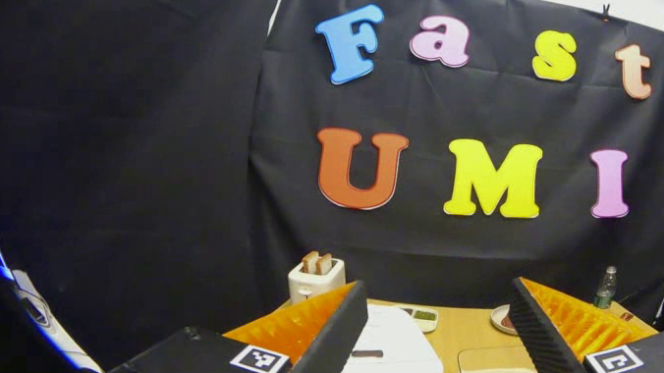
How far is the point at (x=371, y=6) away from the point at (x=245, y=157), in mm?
808 millimeters.
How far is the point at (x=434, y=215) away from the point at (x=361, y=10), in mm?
930 millimeters.
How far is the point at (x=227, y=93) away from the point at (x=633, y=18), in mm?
1667 millimeters.
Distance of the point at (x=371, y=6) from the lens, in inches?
41.2 inches.
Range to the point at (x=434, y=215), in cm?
100.3 centimeters.
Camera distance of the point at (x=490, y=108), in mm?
936 millimeters.
